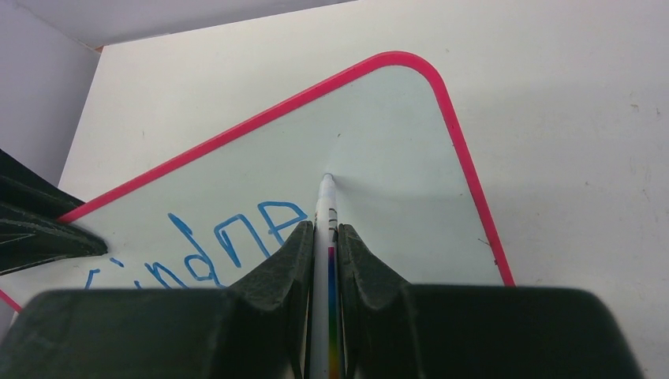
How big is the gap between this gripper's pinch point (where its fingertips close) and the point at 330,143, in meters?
0.051

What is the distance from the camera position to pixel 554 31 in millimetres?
345

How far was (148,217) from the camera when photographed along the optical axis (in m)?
0.214

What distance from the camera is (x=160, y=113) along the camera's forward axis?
554 millimetres

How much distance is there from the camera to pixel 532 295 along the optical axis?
3.3 cm

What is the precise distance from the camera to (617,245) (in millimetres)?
279

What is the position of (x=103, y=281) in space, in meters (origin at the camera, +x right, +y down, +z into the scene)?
(-0.164, 0.066, 0.243)

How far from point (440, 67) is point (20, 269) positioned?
0.410 meters

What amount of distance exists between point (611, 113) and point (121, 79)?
73.1cm

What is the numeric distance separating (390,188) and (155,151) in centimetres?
46.9

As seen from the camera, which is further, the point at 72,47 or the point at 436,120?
the point at 72,47

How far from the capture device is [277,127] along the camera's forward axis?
0.178 m

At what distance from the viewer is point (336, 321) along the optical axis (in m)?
0.098

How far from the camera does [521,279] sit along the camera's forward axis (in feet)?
0.980

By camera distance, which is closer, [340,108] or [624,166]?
[340,108]

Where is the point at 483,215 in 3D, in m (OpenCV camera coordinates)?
(0.083, 0.014, 0.186)

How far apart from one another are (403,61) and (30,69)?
29.88 inches

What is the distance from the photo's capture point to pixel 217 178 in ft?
0.641

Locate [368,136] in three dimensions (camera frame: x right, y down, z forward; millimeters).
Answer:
(19, -27, 174)

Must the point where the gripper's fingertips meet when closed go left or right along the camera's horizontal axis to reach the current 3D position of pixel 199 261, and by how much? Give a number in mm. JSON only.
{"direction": "left", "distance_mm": 84}

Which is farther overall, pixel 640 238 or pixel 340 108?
pixel 640 238

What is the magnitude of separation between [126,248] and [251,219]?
0.094m

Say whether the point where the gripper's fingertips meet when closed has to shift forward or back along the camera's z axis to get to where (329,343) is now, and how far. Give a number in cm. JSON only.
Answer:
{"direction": "back", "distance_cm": 5.6}

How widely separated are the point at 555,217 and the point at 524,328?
0.325 metres

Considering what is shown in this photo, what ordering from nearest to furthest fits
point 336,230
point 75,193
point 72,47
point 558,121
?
point 336,230
point 558,121
point 75,193
point 72,47

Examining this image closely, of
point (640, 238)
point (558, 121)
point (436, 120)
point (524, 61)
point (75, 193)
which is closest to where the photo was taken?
point (436, 120)

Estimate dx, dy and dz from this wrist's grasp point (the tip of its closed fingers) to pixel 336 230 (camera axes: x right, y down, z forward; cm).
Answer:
(0.5, -0.2, -1.3)
